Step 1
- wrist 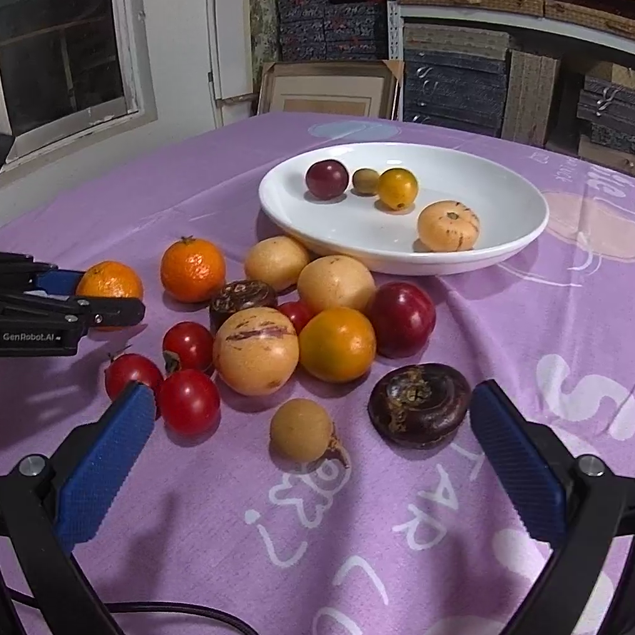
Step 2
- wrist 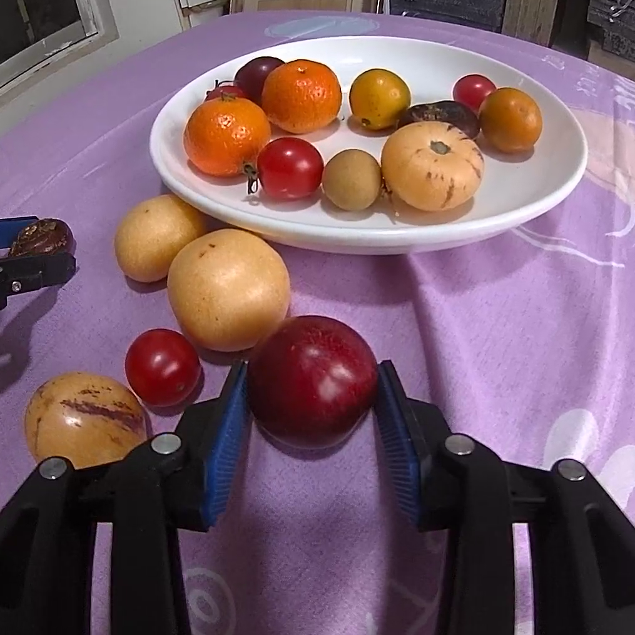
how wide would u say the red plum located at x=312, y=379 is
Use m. 0.041
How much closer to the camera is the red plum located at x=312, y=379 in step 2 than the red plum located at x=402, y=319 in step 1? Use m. 0.092
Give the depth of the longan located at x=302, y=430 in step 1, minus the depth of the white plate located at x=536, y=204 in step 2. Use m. 0.024
